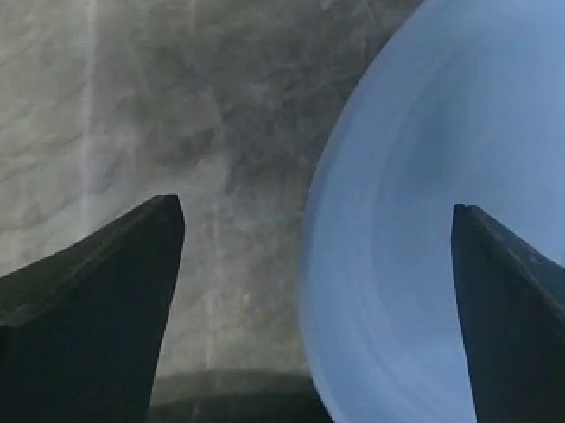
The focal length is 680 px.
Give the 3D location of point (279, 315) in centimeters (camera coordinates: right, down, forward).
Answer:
(-0.1, 3.1, 21.0)

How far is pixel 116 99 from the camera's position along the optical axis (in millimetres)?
177

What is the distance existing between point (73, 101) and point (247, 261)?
66 millimetres

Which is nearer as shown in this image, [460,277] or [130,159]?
[460,277]

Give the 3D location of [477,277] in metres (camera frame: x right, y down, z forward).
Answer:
(0.035, 0.012, 0.121)

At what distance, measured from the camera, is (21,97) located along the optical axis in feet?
0.58

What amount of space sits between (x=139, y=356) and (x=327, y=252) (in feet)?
0.22

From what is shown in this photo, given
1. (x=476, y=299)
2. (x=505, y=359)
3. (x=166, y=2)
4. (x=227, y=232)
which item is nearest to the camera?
(x=505, y=359)

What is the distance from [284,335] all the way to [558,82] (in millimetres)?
110

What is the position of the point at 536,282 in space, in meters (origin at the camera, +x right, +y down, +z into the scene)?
(0.036, 0.010, 0.096)

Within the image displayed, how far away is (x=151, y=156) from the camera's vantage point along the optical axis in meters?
0.18

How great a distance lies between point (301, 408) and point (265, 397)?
0.01 m

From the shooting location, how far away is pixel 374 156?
0.578 ft

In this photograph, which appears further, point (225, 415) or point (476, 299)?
point (225, 415)

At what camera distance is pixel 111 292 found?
0.11 meters

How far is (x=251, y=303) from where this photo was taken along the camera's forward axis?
0.681 ft

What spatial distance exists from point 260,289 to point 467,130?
7.6cm

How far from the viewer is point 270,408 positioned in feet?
0.74

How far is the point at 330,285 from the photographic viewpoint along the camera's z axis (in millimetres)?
186

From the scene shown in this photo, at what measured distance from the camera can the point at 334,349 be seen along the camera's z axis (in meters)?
0.19

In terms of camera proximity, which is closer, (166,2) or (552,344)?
(552,344)

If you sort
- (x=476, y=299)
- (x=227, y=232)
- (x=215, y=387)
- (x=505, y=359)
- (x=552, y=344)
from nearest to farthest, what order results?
(x=552, y=344) → (x=505, y=359) → (x=476, y=299) → (x=227, y=232) → (x=215, y=387)
